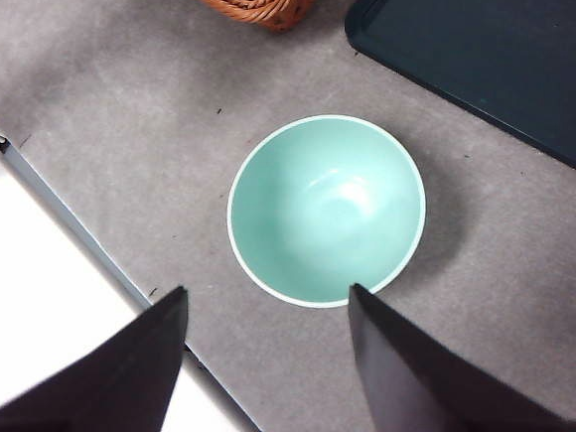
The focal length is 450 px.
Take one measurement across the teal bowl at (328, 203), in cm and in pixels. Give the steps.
Actual size: about 12.7 cm
Edges: (233, 249), (417, 172)
Size in pixels = sqrt((417 - 233)^2 + (249 - 172)^2) = 199 px
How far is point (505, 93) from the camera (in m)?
0.303
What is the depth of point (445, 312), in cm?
27.8
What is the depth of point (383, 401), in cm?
9.5
